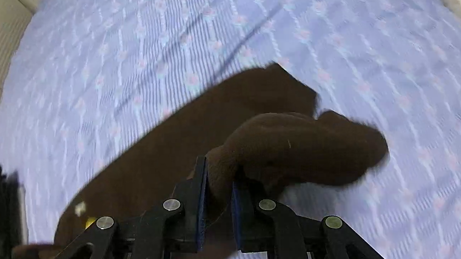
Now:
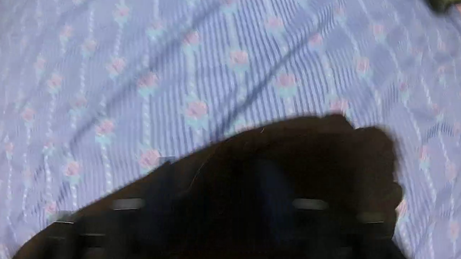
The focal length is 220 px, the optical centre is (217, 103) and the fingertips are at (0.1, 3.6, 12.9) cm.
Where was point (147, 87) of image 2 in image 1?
[162, 72]
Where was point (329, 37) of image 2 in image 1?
[277, 21]
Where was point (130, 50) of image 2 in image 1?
[149, 53]
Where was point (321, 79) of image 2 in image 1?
[270, 48]
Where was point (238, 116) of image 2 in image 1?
[217, 77]
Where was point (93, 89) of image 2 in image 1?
[127, 80]
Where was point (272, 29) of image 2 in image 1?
[237, 23]
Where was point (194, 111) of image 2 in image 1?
[191, 80]
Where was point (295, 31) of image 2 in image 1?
[252, 22]
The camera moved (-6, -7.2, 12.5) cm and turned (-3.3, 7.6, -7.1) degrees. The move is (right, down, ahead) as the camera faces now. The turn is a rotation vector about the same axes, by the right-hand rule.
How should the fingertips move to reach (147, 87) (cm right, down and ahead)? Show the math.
In image 1: (162, 72)
Lens distortion: small
Corrected for the turn = (162, 72) rotated by (3.3, -7.6, 7.1) degrees = (134, 49)
Parallax in y = 49 − 87 = -38 px
Pixels from centre = 49 − 103 = -54 px
Depth = (focal length × move down − pixels from centre × move ahead) / parallax = (220 × (-7.2) − (-54) × 12.5) / (-38) = (-1584 − (-675)) / (-38) = -909 / (-38) = 23.9 cm
Right of the camera ≈ -7.9 cm
Down from the camera ≈ -1.8 cm
Offset = (right, down, depth) − fingertips = (-7.9, -1.8, 23.9) − (0.1, 3.6, 12.9) = (-8.0, -5.4, 11.0) cm
Would closing now pinch that exact spot? no
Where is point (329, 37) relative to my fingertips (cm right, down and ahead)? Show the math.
In image 1: (277, 21)
Lens distortion: too large to triangulate
Estimated depth ≈ 22.8 cm
Right of the camera ≈ 13.2 cm
Down from the camera ≈ -7.7 cm
Offset = (right, down, depth) − fingertips = (13.2, -7.7, 22.8) − (0.1, 3.6, 12.9) = (13.1, -11.3, 9.9) cm
Would closing now pinch that exact spot? no
